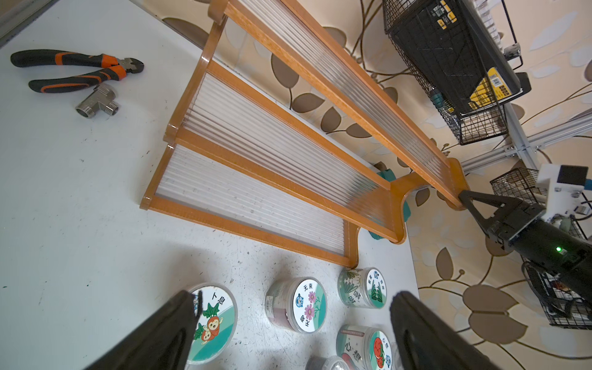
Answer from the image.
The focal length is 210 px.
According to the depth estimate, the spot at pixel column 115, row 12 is 409 mm from the camera.
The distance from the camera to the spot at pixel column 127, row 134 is 350 mm.
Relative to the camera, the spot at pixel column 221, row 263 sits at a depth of 375 mm.
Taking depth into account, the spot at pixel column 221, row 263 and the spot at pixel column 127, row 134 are 262 mm apart.
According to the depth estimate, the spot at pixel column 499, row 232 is 332 mm from the camera.
